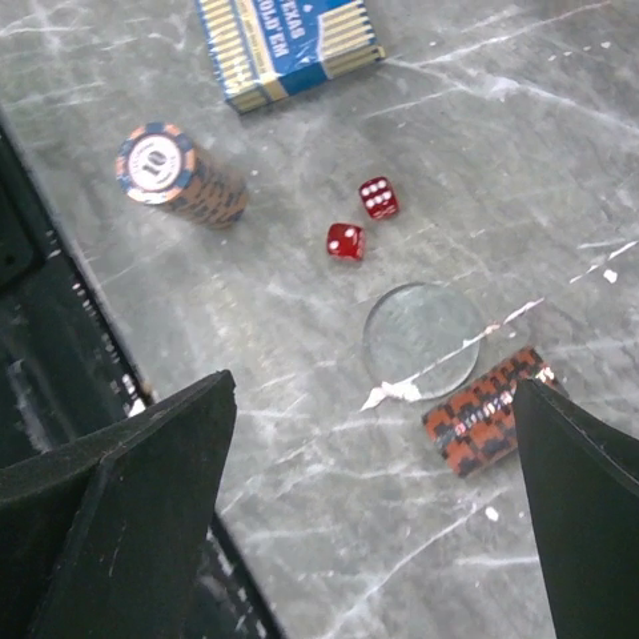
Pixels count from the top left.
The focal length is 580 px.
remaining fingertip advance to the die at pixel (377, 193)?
Roughly 0.168 m.
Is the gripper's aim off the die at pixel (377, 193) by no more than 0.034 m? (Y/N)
N
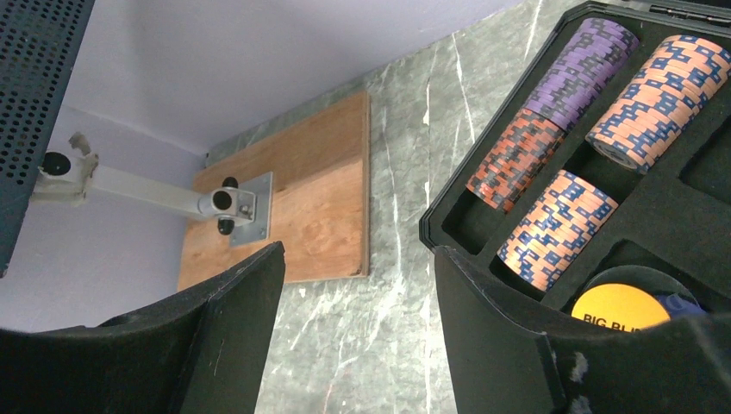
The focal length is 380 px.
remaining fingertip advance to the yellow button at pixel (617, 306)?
Roughly 0.008 m.
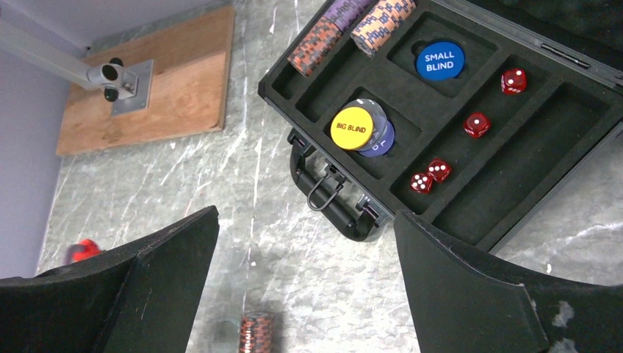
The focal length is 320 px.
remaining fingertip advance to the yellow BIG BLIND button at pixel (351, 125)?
Roughly 0.184 m.
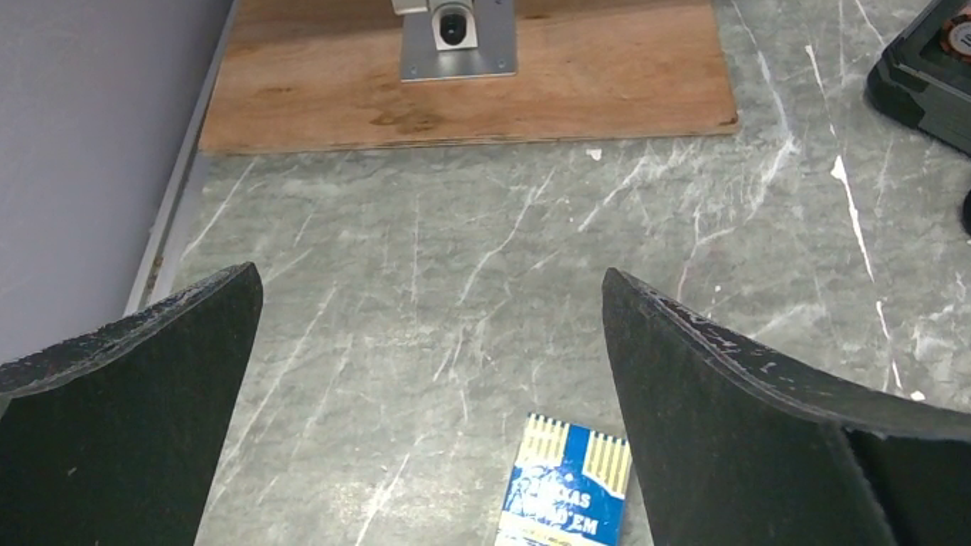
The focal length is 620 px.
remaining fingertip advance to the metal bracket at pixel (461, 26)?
Roughly 0.344 m.
